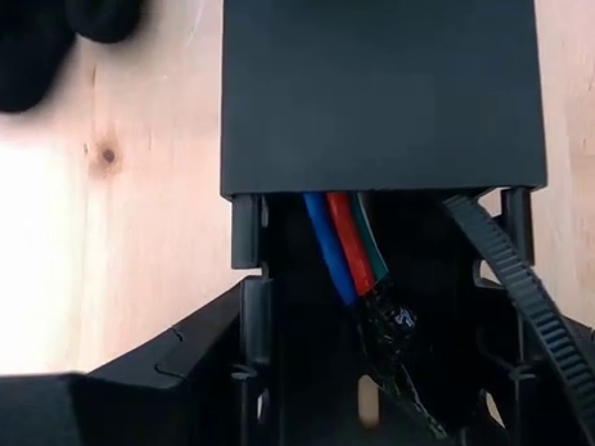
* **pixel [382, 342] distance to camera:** 9.0 centimeters.
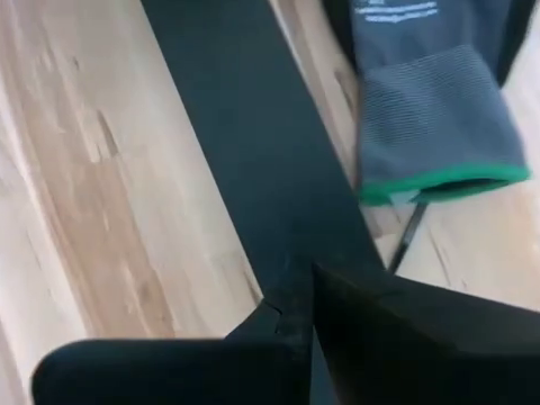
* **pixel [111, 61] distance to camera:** 21.5 centimeters.
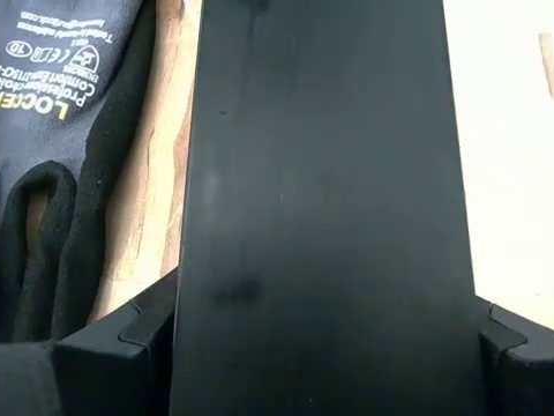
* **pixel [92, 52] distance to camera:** 12.7 centimeters.
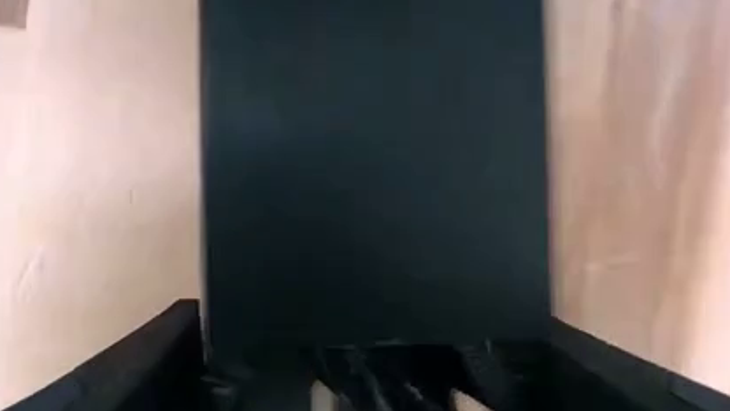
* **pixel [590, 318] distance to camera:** 14.1 centimeters.
